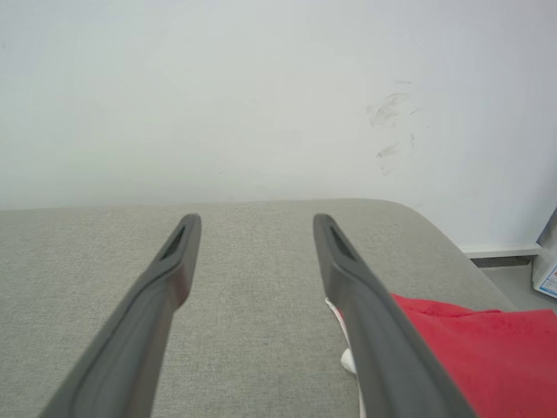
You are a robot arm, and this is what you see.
Input: Estimate the distance between the camera and the point at [515, 18]. Measure in centimeters. Just the number.
Output: 53.5
Input: If I'm looking through this camera, how far away is the red garment located at [492, 348]? Measure in centimeters. Just the number.
Output: 23.2
Input: Can you tell me which is farther away, the point at [245, 339] or the point at [137, 229]?
Output: point at [137, 229]
